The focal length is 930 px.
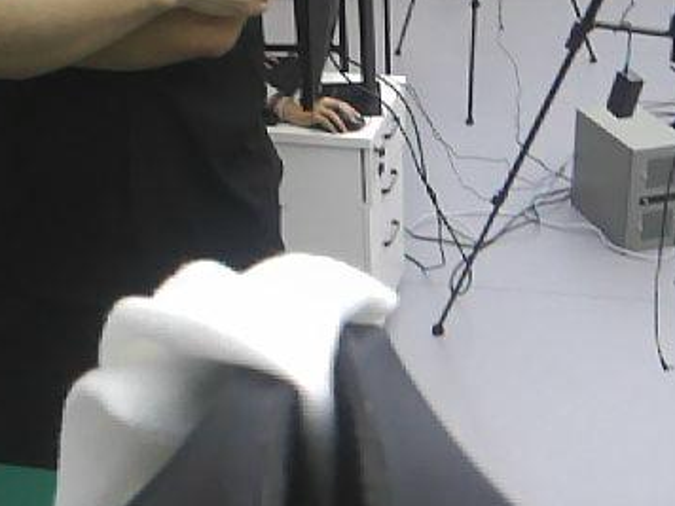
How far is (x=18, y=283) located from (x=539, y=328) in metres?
1.626

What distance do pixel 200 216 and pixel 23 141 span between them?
214 mm

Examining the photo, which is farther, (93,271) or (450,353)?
(450,353)

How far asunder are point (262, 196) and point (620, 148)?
1863 millimetres

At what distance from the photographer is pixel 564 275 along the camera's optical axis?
2.686 meters

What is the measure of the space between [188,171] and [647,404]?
4.913 ft

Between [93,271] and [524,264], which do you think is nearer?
[93,271]

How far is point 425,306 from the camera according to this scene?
2.592 m

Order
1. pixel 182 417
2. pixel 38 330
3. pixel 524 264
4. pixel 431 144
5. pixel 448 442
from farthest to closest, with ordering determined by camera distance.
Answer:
pixel 431 144 → pixel 524 264 → pixel 38 330 → pixel 182 417 → pixel 448 442

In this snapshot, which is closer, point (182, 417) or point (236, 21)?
point (182, 417)

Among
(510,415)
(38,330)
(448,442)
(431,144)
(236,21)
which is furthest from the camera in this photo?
(431,144)

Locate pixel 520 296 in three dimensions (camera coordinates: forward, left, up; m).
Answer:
(2.604, -0.497, -0.115)

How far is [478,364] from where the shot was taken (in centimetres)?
235.8

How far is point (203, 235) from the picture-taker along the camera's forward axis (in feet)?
3.591

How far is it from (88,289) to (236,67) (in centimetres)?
31.5

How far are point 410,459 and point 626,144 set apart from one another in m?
2.760

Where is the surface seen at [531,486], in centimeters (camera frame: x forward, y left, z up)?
(200.1, -39.4, -46.9)

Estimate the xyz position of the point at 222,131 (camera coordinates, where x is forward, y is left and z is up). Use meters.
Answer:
(1.045, 0.129, 0.136)

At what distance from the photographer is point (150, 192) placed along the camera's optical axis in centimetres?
104.2

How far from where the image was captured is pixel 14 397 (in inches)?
47.92

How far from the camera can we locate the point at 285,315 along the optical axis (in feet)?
0.377

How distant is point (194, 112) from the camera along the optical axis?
1016 millimetres

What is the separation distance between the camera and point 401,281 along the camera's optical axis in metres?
2.683
